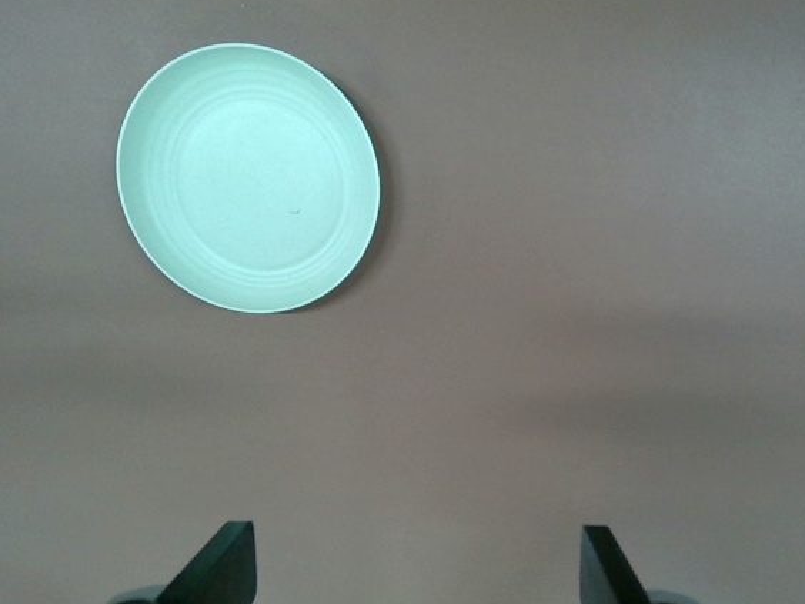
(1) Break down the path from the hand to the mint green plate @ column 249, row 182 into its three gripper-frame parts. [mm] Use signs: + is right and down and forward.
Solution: (-176, -158, +354)
